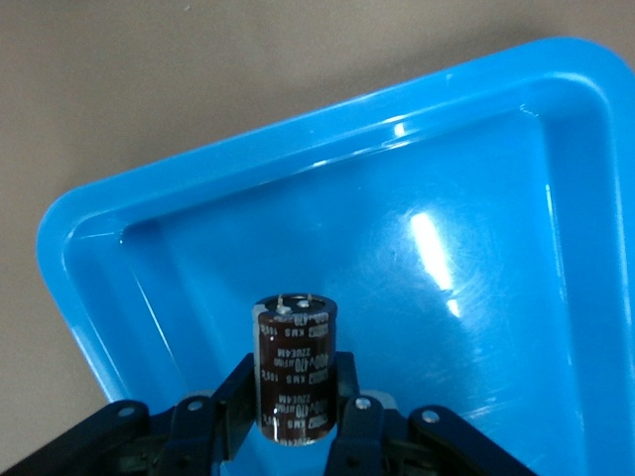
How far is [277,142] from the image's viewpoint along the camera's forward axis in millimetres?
152

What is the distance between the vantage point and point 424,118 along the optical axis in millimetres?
153

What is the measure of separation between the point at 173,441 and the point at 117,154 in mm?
147

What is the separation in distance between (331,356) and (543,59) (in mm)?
133

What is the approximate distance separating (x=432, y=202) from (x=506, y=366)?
0.103 metres

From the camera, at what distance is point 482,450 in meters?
0.095

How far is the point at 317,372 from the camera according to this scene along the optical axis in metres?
0.130

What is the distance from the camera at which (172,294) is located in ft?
0.674

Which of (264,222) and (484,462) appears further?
(264,222)

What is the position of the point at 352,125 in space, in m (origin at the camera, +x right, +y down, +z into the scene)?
(0.012, -0.045, 0.149)

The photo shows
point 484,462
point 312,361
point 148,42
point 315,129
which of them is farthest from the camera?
point 148,42

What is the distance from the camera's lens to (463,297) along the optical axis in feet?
0.654

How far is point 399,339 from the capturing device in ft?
0.680

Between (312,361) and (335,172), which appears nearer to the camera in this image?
(312,361)

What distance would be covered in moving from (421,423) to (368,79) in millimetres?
141

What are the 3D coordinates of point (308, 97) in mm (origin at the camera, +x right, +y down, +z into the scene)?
(-6, -67, 176)

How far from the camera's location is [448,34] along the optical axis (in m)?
0.166

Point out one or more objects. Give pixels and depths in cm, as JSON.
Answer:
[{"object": "electrolytic capacitor", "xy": [296, 373], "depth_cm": 12.8}]
